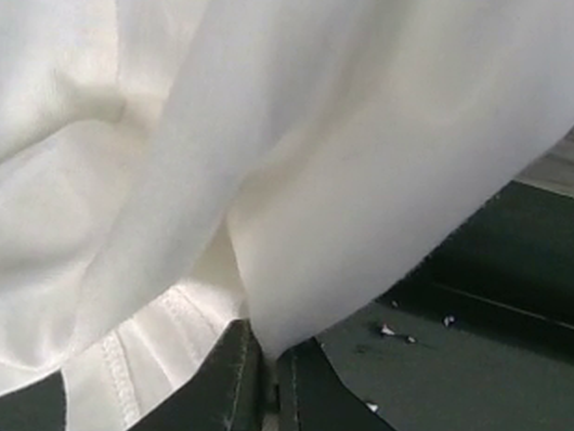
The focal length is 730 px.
Quick one: depth of the spot at pixel (x=84, y=93) (m)? 0.146 m
Which one is farther, camera-wise: the spot at pixel (x=69, y=324) or the spot at pixel (x=231, y=121)? The spot at pixel (x=69, y=324)
The spot at pixel (x=387, y=23) vs the spot at pixel (x=75, y=311): is the first one nearer the camera? Yes
For this image, determine the depth of the spot at pixel (x=21, y=80). I need it in m. 0.146 m
Quick one: depth of the spot at pixel (x=45, y=71) (m)? 0.145 m
Say how far the spot at pixel (x=75, y=311) is from the spot at pixel (x=21, y=80). I need it in m. 0.050 m
What is the distance between the spot at pixel (x=231, y=121) and the spot at pixel (x=69, y=324), measured point to point (m)? 0.060 m
